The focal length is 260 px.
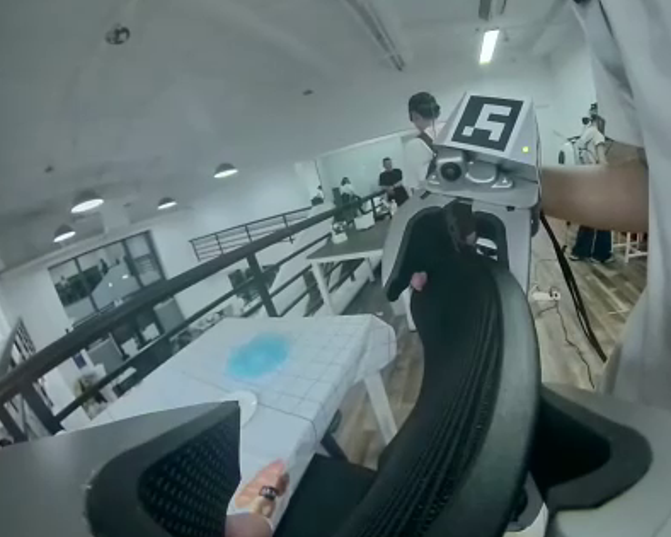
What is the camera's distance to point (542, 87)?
3.253 metres

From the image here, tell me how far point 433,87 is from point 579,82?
2698 millimetres

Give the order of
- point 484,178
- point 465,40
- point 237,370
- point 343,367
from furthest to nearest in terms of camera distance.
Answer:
point 465,40 > point 237,370 > point 343,367 > point 484,178

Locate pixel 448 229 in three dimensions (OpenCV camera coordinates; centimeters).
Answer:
(10.7, -3.8, 22.8)

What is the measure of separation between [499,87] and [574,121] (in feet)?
5.101

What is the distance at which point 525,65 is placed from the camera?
127.49 inches

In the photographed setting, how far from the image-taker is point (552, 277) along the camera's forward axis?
6.503 feet

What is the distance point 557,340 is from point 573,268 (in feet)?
4.056

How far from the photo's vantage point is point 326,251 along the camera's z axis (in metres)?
2.219

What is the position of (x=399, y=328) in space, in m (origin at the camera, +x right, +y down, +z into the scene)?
(0.531, 0.510, 2.103)

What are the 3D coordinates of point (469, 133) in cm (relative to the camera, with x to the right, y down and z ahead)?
(11.3, -11.8, 18.8)

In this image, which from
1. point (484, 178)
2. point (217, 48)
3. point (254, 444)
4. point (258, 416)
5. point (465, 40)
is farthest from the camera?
point (465, 40)

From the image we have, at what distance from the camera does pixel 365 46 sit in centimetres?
345.4

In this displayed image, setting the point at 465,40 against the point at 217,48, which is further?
the point at 465,40

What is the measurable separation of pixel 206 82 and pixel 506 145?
15.609 feet

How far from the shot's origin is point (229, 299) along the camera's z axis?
64.34 inches

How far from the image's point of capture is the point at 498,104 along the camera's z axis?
0.562 feet

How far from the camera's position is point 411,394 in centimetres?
140.0

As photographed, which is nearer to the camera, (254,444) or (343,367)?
(254,444)

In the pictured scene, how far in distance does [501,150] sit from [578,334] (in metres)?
1.899

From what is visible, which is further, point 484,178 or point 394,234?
point 394,234

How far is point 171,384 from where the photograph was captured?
2.736 ft

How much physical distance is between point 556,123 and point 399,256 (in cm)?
580.9
